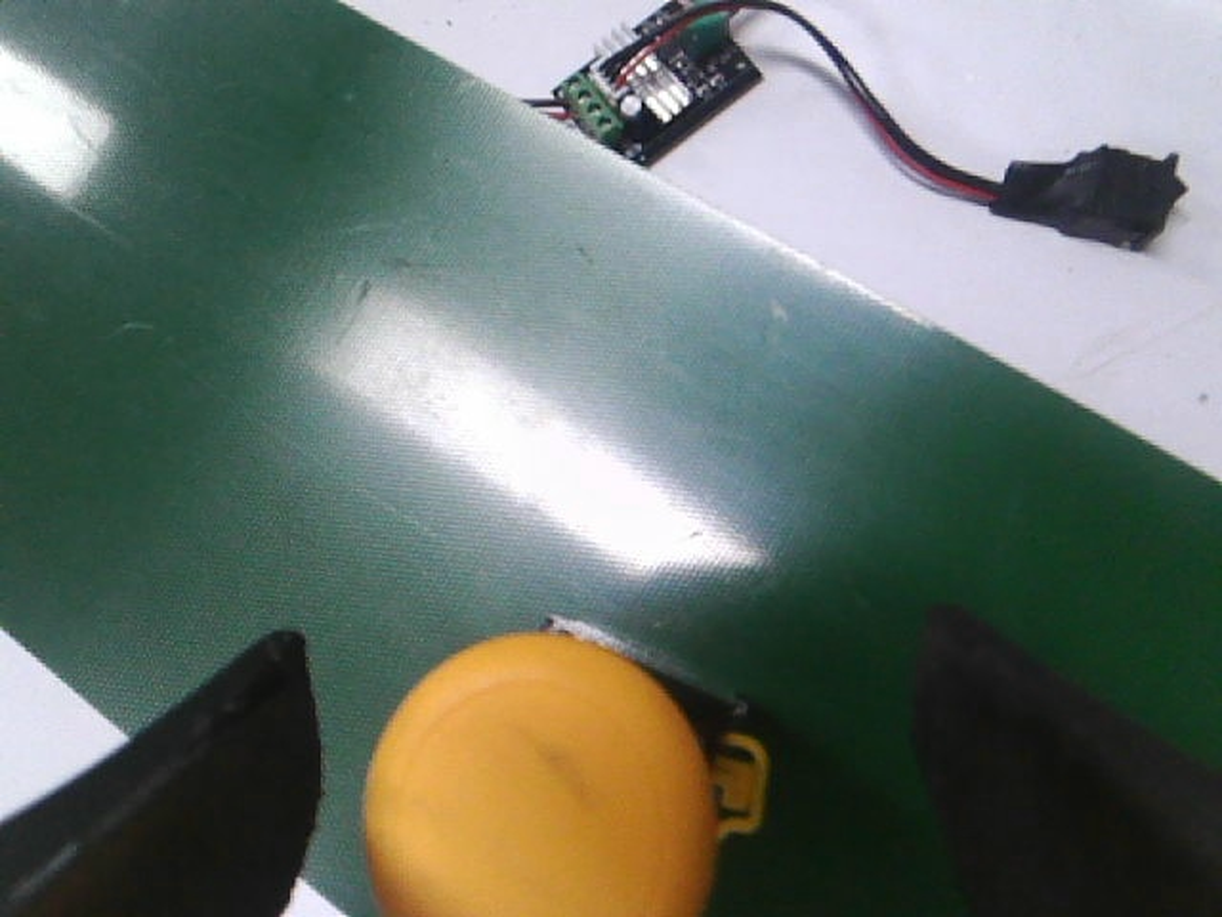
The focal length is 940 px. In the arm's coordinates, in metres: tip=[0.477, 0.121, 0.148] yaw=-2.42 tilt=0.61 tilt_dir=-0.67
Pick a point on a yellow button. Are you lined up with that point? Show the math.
Yellow button: pixel (541, 788)
Spot straight below the gripper: (629, 694)
Offset right in the picture: about -0.007 m
Offset up in the picture: about -0.008 m
Picture right, in the arm's axes = (cos(yaw), sin(yaw)) = (cos(-2.42), sin(-2.42)) = (-0.751, -0.661)
Picture up, in the arm's axes = (-sin(yaw), cos(yaw)) = (0.661, -0.751)
Move = offset right * picture right + offset up * picture up = -0.007 * (-0.751, -0.661) + (-0.008) * (0.661, -0.751) = (0.000, 0.011) m
Goal = tip + move = (0.477, 0.121) + (0.000, 0.011) = (0.477, 0.132) m
Distance to move = sqrt(0.000^2 + 0.011^2) = 0.011 m
Lined up (within 0.02 m)? 0.011 < 0.02, so yes
